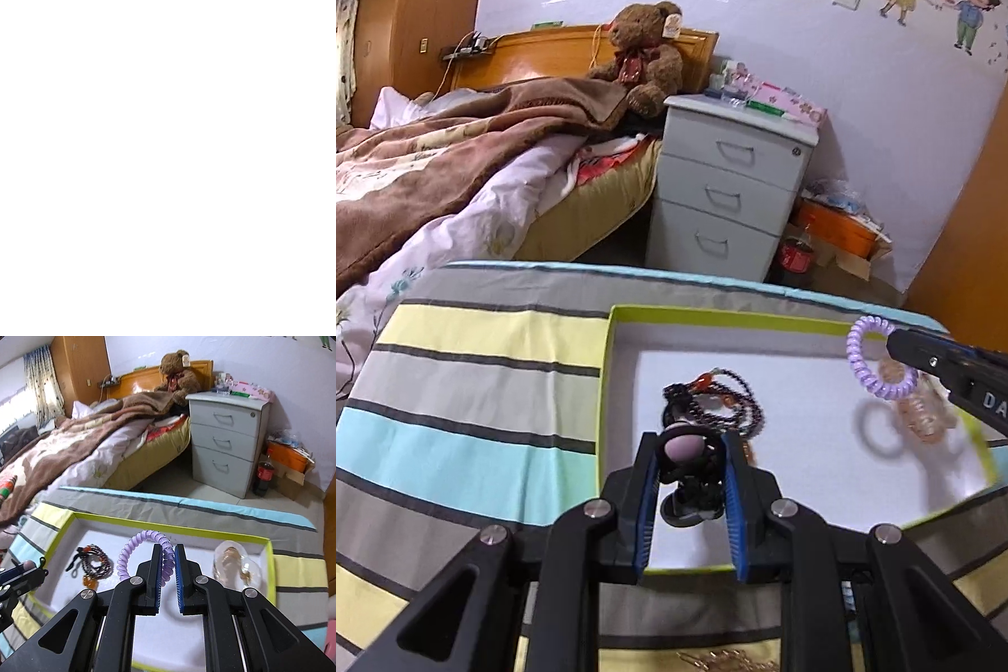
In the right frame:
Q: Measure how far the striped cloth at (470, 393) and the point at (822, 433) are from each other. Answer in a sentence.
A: The point at (822, 433) lies at a distance from the striped cloth at (470, 393) of about 9.0 inches.
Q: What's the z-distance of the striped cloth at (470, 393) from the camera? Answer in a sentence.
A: In camera coordinates, the striped cloth at (470, 393) has a depth of 7.4 inches.
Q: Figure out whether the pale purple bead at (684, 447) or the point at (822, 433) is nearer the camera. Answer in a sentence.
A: Depth-wise, of the point at (822, 433) and the pale purple bead at (684, 447), the nearer is the pale purple bead at (684, 447).
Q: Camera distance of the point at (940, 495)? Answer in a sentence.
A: Along the camera's viewing axis, the point at (940, 495) is 6.9 inches out.
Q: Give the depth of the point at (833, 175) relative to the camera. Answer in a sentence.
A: The point at (833, 175) is at a depth of 43.8 inches.
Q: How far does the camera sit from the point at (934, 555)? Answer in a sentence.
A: Seen from the camera, the point at (934, 555) lies at a depth of 5.7 inches.
